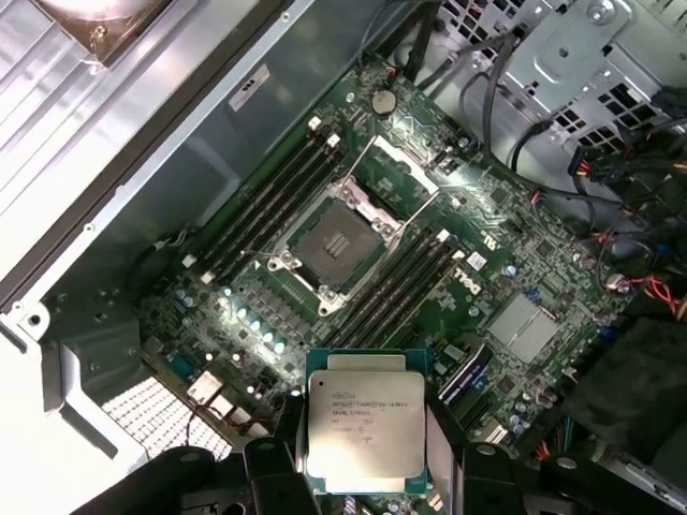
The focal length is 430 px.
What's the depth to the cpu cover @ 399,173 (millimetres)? About 352 mm
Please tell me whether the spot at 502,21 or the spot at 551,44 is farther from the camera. The spot at 502,21
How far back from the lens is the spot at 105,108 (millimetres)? About 370 mm
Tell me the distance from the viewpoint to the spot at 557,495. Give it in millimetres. About 100 mm
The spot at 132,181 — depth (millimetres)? About 199 mm
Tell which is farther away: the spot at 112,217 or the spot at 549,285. The spot at 549,285
